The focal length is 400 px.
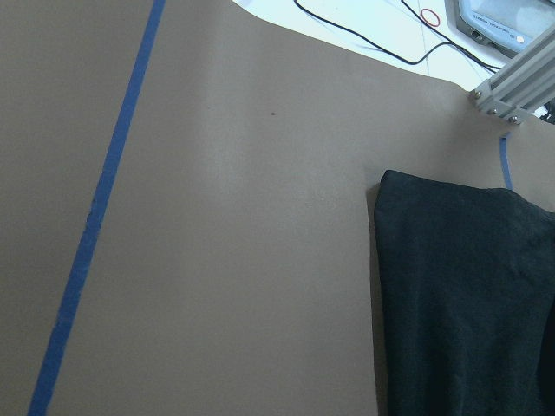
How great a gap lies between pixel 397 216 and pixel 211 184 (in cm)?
17.1

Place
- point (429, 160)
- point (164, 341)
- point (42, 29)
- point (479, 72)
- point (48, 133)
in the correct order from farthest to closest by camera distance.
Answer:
point (479, 72), point (429, 160), point (42, 29), point (48, 133), point (164, 341)

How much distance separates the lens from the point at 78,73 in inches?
12.56

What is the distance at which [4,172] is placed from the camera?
0.270 meters

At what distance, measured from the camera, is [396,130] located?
0.419 m

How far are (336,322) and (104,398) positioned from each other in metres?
0.166

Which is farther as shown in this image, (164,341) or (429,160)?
(429,160)

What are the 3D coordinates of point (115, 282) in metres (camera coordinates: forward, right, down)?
(0.266, -0.107, 0.047)

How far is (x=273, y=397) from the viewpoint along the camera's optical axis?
0.271m

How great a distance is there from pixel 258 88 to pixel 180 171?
118 millimetres

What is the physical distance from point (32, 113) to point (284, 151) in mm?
197

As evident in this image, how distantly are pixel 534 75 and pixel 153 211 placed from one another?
408 mm

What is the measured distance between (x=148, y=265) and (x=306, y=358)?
0.130 m

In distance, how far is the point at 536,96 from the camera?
1.467ft

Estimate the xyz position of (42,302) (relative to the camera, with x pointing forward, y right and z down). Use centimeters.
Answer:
(24.7, -14.5, 5.7)

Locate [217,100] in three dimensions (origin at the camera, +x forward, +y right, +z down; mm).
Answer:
(355, -53, -96)

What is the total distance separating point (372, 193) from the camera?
0.374 m

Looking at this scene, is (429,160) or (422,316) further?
(429,160)

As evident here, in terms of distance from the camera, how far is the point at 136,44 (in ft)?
1.144

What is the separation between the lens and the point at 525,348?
35.9 cm

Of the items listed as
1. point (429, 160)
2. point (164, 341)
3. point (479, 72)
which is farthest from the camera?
point (479, 72)

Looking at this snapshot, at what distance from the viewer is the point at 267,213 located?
1.071 feet

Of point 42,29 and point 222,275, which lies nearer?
point 222,275
